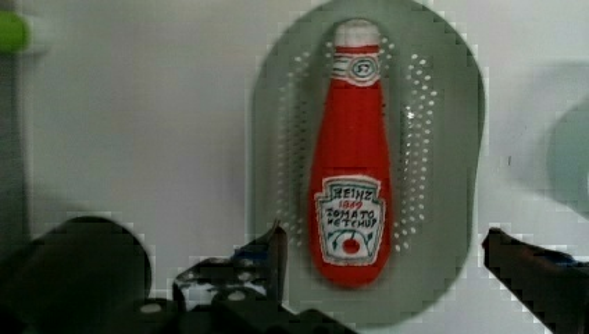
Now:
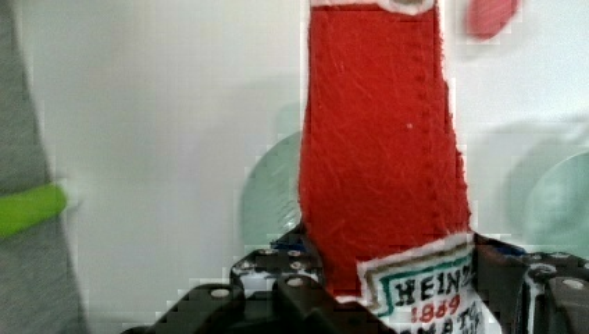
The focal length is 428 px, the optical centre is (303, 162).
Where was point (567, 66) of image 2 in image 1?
out of view
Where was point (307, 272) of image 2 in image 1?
on the gripper
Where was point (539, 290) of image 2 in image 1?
on the gripper
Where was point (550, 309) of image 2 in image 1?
on the gripper
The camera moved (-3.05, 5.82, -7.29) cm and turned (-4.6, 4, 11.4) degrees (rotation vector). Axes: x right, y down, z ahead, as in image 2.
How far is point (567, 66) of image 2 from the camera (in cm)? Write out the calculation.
Same point in image 1: out of view, so can't triangulate
Depth: about 46.5 cm
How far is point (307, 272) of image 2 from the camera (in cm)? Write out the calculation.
Same point in image 1: it moves with the camera, so can't triangulate
Depth: about 11.8 cm
